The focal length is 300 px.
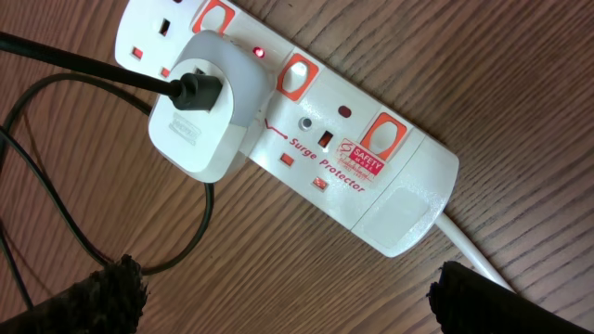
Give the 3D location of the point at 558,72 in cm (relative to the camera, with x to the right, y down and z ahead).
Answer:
(12.8, -4.5, 14.4)

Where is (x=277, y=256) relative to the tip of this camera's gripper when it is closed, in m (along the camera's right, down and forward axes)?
(-0.012, 0.030, 0.121)

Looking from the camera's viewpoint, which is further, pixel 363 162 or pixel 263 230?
pixel 263 230

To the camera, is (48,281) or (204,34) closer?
(204,34)

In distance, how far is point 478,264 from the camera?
16.4 centimetres

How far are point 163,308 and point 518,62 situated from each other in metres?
0.308

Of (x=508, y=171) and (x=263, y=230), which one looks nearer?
(x=508, y=171)

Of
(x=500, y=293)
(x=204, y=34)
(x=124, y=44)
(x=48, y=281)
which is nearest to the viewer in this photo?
(x=500, y=293)

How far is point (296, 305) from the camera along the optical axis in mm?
222

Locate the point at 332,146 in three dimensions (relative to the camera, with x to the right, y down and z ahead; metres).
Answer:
(0.020, -0.010, 0.157)

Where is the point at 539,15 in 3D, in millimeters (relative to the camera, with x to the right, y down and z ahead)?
(116, -71, 141)

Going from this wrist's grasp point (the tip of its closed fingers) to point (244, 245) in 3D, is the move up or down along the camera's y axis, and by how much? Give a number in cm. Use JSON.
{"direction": "down", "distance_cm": 2.4}

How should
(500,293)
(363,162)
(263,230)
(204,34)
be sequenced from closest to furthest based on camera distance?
(500,293), (204,34), (363,162), (263,230)

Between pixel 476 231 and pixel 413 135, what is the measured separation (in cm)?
7.5

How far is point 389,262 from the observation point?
7.61 inches

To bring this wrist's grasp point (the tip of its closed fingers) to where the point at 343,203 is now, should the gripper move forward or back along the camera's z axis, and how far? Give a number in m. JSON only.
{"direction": "forward", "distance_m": 0.069}

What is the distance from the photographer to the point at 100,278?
0.075 m

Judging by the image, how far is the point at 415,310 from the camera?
19.7cm

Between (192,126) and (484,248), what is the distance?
0.175 meters

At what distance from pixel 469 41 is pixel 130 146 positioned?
0.230 meters

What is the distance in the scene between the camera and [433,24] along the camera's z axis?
0.153m

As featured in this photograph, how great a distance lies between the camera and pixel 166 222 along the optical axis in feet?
0.771

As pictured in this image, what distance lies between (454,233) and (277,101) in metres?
0.119

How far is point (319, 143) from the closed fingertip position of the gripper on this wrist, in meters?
0.080

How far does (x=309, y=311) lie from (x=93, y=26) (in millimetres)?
254

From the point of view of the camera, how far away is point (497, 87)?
15.3 centimetres

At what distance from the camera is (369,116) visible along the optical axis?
0.495 feet
